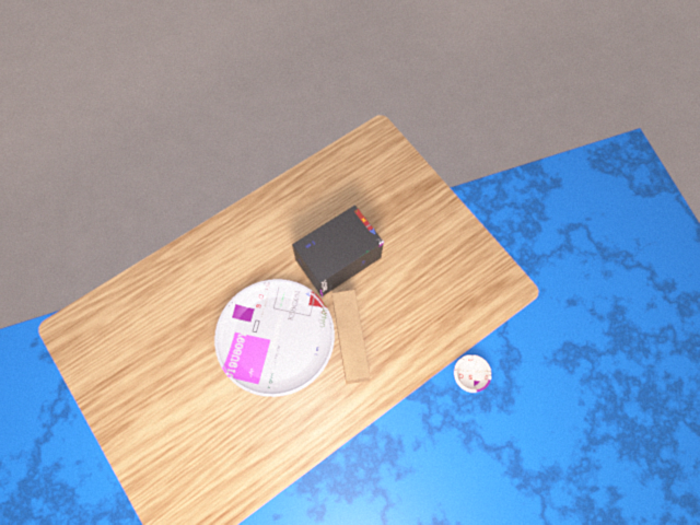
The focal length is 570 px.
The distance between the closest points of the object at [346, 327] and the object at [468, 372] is 12.2 cm.
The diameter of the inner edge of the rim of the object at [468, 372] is 4.6 cm.
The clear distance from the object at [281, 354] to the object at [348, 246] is 0.5 cm.
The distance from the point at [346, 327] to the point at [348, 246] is 11.8 cm.
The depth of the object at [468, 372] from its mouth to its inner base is 1.9 cm.
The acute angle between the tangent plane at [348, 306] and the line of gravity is 90°.
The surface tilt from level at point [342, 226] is 0°.
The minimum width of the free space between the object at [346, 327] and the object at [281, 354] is 0.5 cm.
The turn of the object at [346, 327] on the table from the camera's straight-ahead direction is 10°.
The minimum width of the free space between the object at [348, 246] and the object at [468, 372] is 19.8 cm.
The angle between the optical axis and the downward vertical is 21°.
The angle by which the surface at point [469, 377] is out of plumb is 90°.
